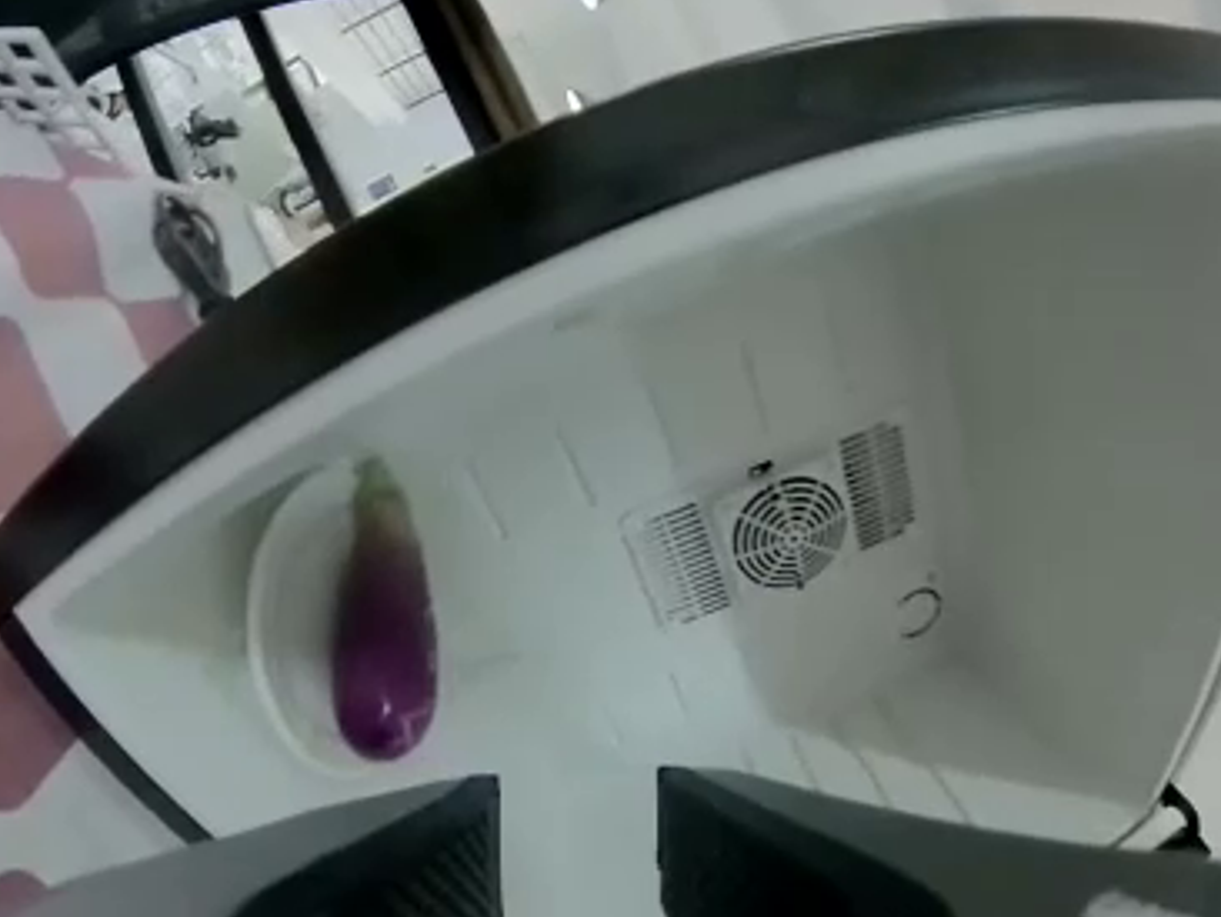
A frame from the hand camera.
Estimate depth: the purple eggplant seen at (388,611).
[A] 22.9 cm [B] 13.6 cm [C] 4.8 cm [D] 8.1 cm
A

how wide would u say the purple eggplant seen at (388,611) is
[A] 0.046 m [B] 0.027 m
A

